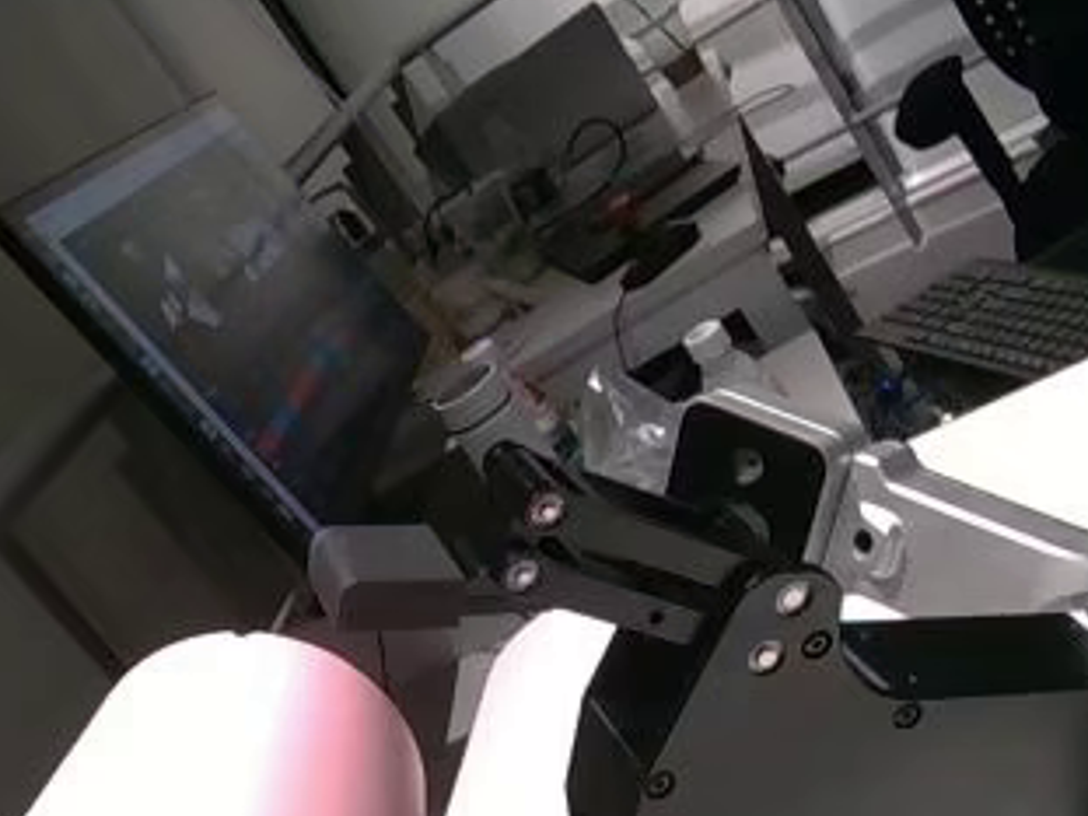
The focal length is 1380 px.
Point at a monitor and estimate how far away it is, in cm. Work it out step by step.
Position in the image: (183, 246)
Opposite edges: (98, 159), (379, 467)
Apparent size = √((379 - 98)² + (467 - 159)²) = 417 px
Real size ≈ 37.4 cm
Depth = focal length · real size / apparent size = 1380 · 37.4 / 417 = 123.8 cm
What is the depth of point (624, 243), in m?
1.663
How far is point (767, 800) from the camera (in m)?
0.226
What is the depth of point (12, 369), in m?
1.588
